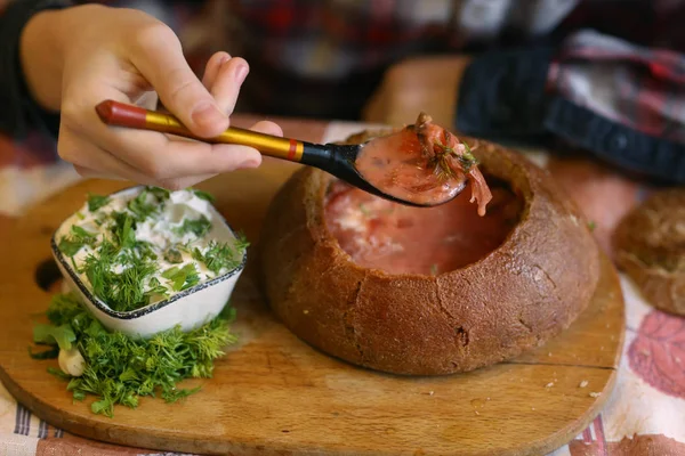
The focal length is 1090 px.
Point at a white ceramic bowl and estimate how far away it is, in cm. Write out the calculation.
Pixel: (167, 309)
Edge pixels: (73, 291), (233, 286)
Apparent size = sqrt((233 - 73)^2 + (291 - 286)^2) = 160 px
Actual size: about 8.5 cm
Depth = focal length * actual size / apparent size = 1090 * 8.5 / 160 = 57.9 cm
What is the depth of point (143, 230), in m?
0.60
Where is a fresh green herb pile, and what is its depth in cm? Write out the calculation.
Pixel: (129, 356)
Edge pixels: (31, 351), (223, 353)
Apparent size = sqrt((223 - 31)^2 + (353 - 351)^2) = 192 px
Actual size: about 10.2 cm
Depth = focal length * actual size / apparent size = 1090 * 10.2 / 192 = 57.9 cm
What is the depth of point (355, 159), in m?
0.58
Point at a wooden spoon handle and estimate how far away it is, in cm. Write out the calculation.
Pixel: (177, 128)
Edge pixels: (97, 110), (303, 151)
Apparent size = sqrt((303 - 97)^2 + (151 - 110)^2) = 210 px
Actual size: about 9.9 cm
Depth = focal length * actual size / apparent size = 1090 * 9.9 / 210 = 51.4 cm
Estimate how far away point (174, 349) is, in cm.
58.3
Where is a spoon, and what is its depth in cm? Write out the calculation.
Pixel: (271, 148)
Edge pixels: (96, 107), (462, 189)
Apparent size = sqrt((462 - 96)^2 + (189 - 107)^2) = 375 px
Actual size: about 18.4 cm
Depth = focal length * actual size / apparent size = 1090 * 18.4 / 375 = 53.5 cm
